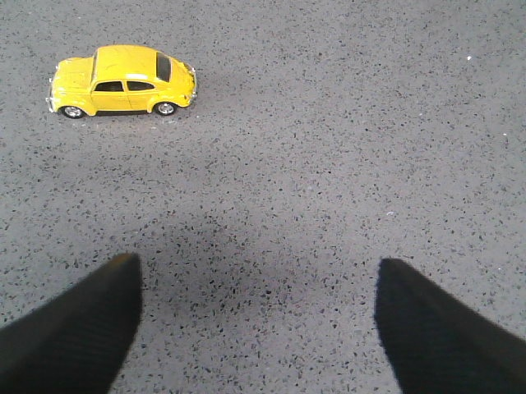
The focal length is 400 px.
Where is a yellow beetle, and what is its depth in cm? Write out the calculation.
Location: (122, 80)
Edge pixels: (51, 83), (196, 78)
Apparent size = √((196 - 51)² + (83 - 78)²) = 145 px
Actual size ≈ 10.6 cm
Distance from the camera = focal length × actual size / apparent size = 400 × 10.6 / 145 = 29.2 cm
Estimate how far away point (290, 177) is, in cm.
30.1
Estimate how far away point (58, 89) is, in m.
0.300
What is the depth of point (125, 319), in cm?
10.5
